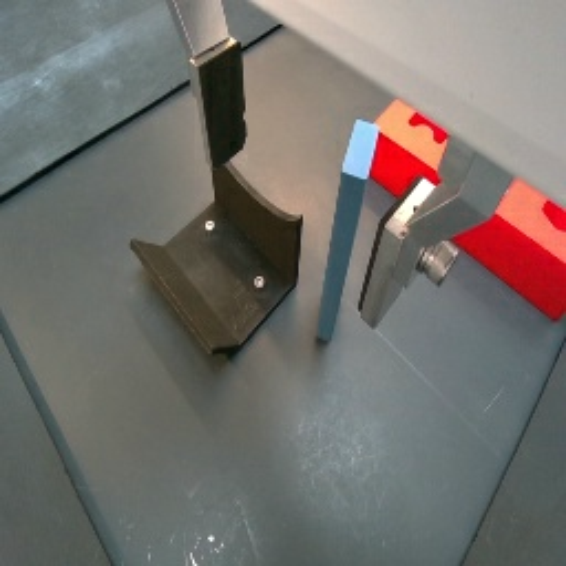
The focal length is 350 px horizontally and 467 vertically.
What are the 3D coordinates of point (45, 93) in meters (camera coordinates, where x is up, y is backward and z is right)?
(0.167, -0.401, -0.272)

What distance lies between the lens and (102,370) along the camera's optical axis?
0.303 meters

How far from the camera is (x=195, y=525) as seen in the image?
0.253 m

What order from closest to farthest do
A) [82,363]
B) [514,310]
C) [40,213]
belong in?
[82,363]
[514,310]
[40,213]

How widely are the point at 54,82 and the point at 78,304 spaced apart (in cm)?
21.9

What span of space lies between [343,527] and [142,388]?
0.184 meters

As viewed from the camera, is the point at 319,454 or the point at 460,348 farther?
the point at 460,348

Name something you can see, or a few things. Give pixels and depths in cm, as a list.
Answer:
- fixture (224, 273): 34.2 cm

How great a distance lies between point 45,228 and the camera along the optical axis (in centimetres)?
37.1

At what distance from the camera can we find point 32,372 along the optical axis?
301mm

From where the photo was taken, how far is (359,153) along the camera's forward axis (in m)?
0.205

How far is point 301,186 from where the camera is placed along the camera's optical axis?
40.5 cm

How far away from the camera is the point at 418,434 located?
0.284 m

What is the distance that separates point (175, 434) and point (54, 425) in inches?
3.99

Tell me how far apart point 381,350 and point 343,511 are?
11.1cm

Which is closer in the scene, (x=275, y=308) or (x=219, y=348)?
(x=219, y=348)

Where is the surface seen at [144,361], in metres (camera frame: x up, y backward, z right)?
(-0.053, -0.308, -0.118)

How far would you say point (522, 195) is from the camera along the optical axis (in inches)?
13.14
